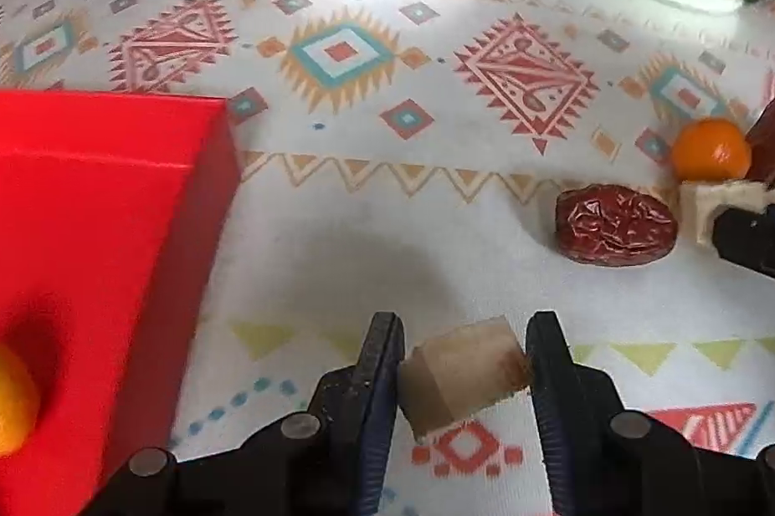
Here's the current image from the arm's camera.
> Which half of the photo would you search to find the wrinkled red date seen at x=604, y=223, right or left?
right
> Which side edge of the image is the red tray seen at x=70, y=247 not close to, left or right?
right
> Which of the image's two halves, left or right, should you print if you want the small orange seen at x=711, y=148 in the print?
right
